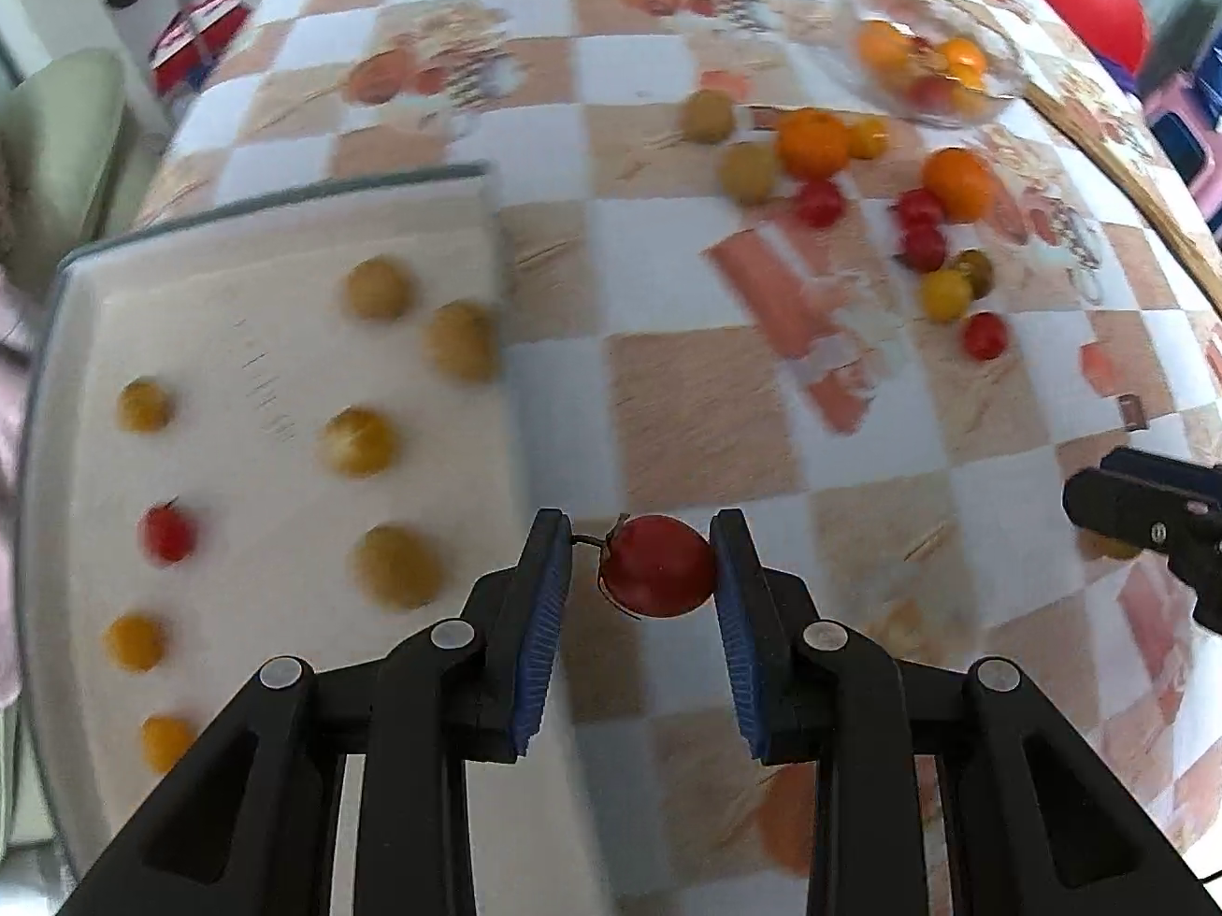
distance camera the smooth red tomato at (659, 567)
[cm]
11 cm
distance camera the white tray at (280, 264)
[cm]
20 cm
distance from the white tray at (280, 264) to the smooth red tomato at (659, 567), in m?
0.20 m
